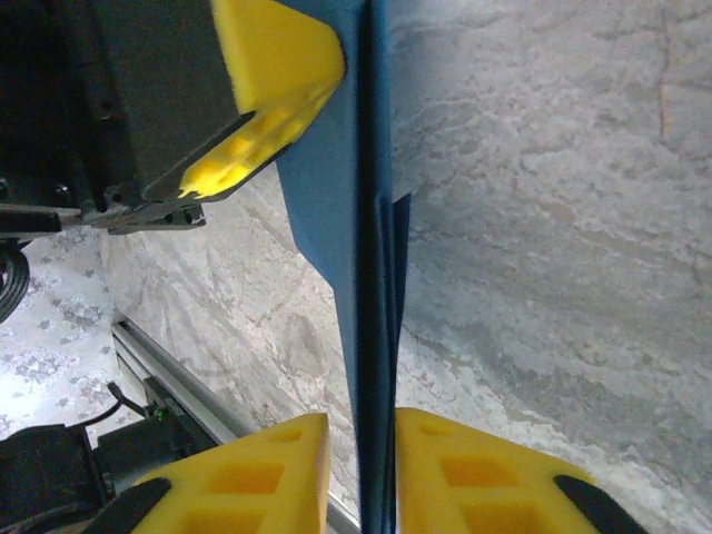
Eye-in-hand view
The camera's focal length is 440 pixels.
How far away does the point at (347, 140) sit from the point where this was shot, in centimeters?
12.1cm
The point at (583, 466) is it farther from camera than the point at (298, 240)? Return a boolean.
false
Could you estimate how far the point at (330, 329) is from the camera, in centimeters?
17.2cm
In this picture, how far from the camera is the point at (577, 442), in centimeters?
10.0cm
Let me know the depth of the point at (73, 503). (Unit: centimeters)
31.3cm
Give me the direct distance from the point at (73, 503) to the point at (583, 466). (Unit: centimeters)
35.8cm
Where along the depth axis is the point at (245, 87), counting from the camera, in centimeters?
10.3cm
